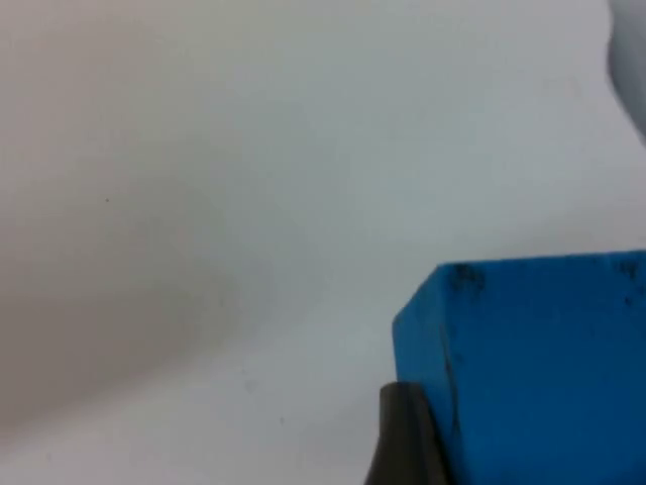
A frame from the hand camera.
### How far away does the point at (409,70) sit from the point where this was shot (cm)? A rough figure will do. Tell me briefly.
32 cm, roughly.

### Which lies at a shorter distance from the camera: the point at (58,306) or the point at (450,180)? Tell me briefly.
The point at (58,306), it seems.

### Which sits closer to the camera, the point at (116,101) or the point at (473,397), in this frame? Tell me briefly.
Should be the point at (473,397).

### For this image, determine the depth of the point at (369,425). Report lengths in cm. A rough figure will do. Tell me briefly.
That's 26 cm.

